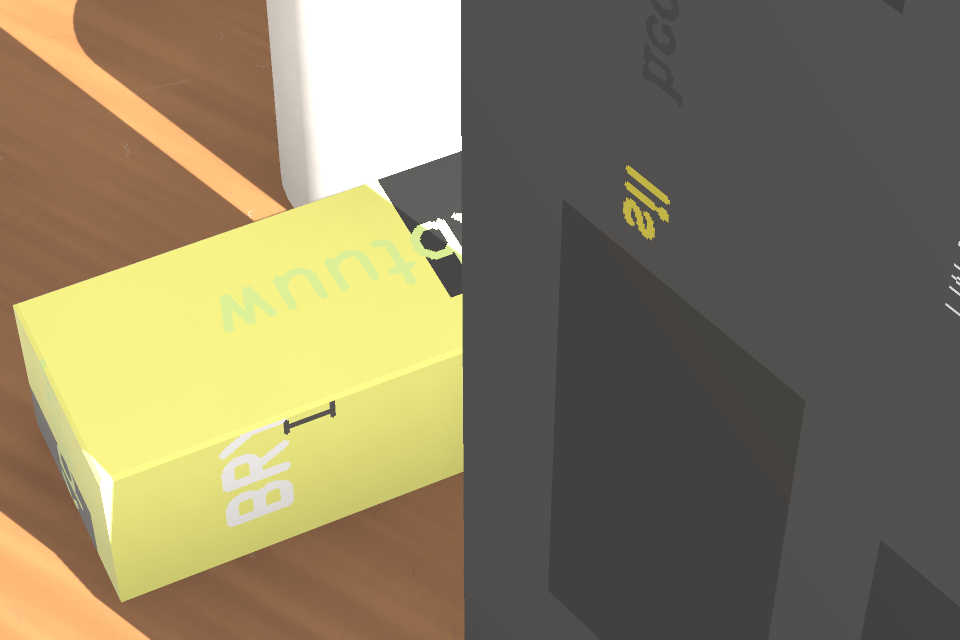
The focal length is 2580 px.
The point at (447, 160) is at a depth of 518 mm.
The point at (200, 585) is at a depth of 498 mm.
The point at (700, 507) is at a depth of 372 mm.
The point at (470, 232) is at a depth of 384 mm.
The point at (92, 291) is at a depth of 495 mm.
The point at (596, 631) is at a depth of 422 mm.
